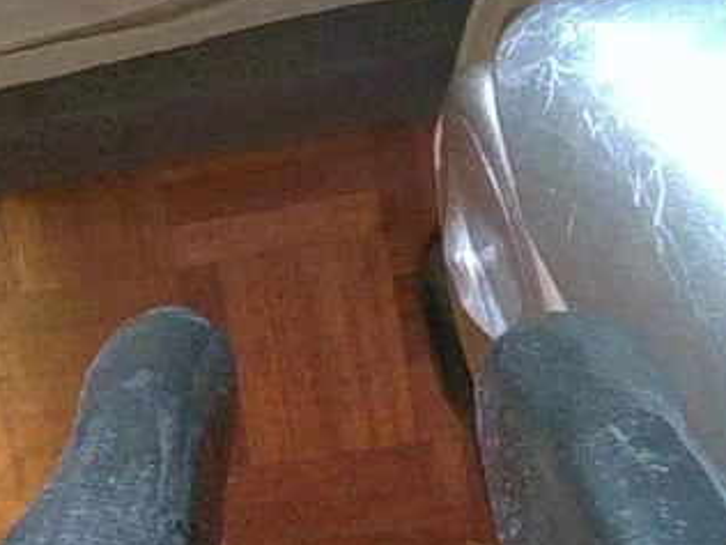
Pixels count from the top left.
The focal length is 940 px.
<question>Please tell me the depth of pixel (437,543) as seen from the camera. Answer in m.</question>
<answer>0.613</answer>
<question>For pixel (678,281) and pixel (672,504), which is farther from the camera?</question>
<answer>pixel (678,281)</answer>
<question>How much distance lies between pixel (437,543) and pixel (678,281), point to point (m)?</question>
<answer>0.528</answer>
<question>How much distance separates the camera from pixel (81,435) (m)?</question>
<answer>0.071</answer>
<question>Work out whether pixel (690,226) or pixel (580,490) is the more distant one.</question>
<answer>pixel (690,226)</answer>
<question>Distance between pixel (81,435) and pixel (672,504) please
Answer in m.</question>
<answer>0.044</answer>
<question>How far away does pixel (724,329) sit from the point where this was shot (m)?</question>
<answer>0.109</answer>
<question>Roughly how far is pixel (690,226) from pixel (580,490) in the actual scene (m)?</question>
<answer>0.058</answer>
